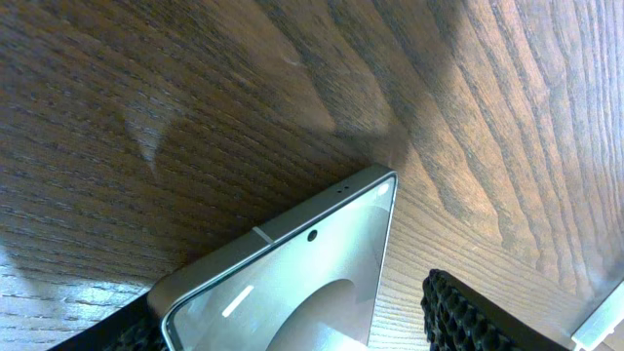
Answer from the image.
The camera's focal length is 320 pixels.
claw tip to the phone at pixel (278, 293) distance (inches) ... 0.4
